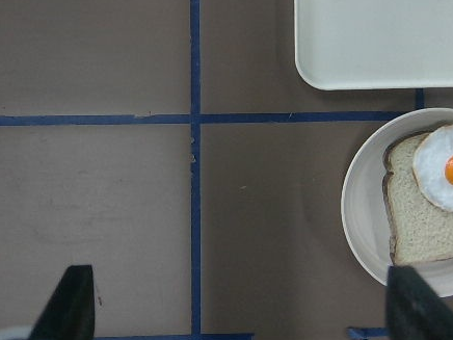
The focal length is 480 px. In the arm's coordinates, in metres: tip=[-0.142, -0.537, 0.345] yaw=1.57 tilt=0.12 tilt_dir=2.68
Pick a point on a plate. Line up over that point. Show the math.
Plate: pixel (451, 277)
Spot straight below the gripper: (197, 156)
Error right in the image ~ 0.266 m
Error up in the image ~ -0.133 m
Image right, in the arm's axes = (cos(yaw), sin(yaw)) = (cos(1.57), sin(1.57)) = (0.001, 1.000)
Image up, in the arm's axes = (-sin(yaw), cos(yaw)) = (-1.000, 0.001)
Move = error right * image right + error up * image up = 0.266 * (0.001, 1.000) + (-0.133) * (-1.000, 0.001) = (0.133, 0.266) m
Goal = tip + move = (-0.142, -0.537) + (0.133, 0.266) = (-0.009, -0.271) m
Length of the move = sqrt(0.133**2 + 0.266**2) = 0.297 m
Lined up before the move (within 0.02 m)? 0.297 >= 0.02, so no
